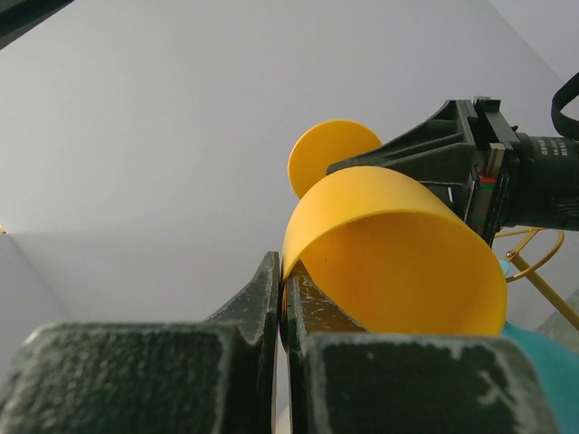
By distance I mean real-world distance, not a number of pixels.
Judging from the image, how far is the spot at (199, 160) from the spot at (178, 174)? Tell me briefly.
They're about 0.053 metres apart.

Range to the spot at (536, 317)? Tell me briefly.
Around 0.783 metres.

Of the two, the spot at (509, 317) and the spot at (406, 344), which is closest to the camera? Tell me briefly.
The spot at (406, 344) is in front.

